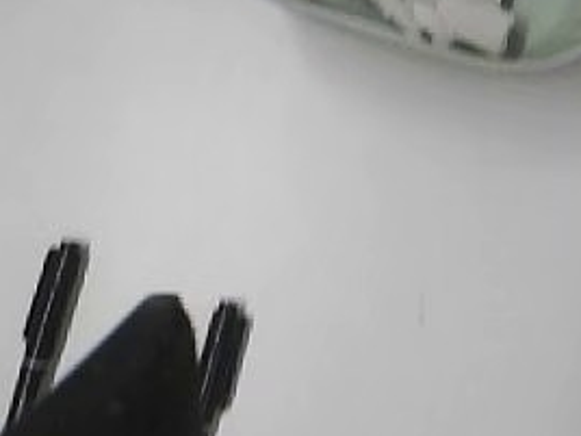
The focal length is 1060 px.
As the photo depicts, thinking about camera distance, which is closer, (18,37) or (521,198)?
(521,198)

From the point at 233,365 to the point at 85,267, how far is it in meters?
0.070

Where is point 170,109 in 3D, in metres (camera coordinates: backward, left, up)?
(-0.431, 0.048, 0.043)

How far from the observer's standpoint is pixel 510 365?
1.340 feet

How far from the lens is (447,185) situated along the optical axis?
0.413m

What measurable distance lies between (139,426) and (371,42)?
33.2 cm

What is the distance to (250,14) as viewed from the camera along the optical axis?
16.76 inches

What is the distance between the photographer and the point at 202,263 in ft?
1.405

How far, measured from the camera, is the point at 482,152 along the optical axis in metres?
0.410

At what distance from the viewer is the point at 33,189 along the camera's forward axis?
43.9cm

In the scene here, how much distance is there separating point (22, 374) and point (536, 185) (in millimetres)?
211

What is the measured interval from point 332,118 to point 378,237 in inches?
1.99

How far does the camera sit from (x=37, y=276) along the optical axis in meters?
0.439

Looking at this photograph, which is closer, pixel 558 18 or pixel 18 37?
pixel 558 18

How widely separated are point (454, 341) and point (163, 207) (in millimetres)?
126

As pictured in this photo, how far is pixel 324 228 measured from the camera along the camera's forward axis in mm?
420

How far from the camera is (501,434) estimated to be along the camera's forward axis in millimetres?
409

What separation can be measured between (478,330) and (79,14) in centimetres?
20.3

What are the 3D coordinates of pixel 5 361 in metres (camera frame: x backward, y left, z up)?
(-0.441, 0.110, -0.055)

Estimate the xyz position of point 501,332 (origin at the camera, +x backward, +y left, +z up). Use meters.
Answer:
(-0.409, -0.082, -0.045)
